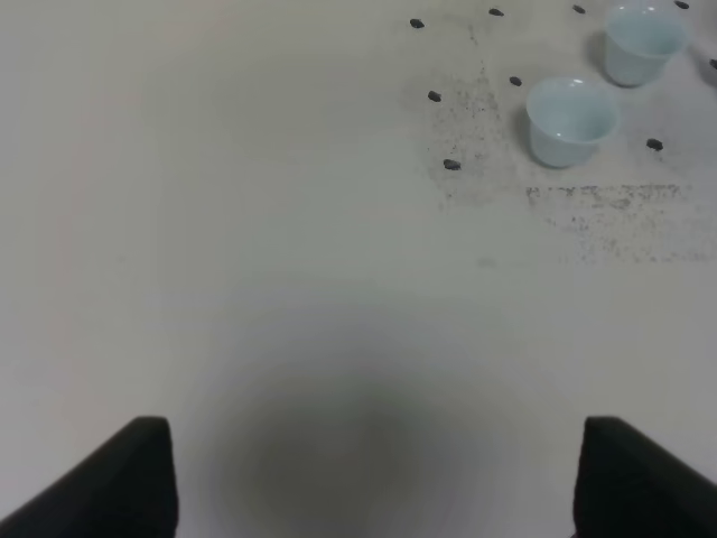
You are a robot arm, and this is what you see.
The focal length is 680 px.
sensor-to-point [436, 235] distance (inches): 15.6
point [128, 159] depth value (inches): 16.2
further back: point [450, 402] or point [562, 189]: point [562, 189]
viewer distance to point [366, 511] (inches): 12.1
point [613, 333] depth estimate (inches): 14.5
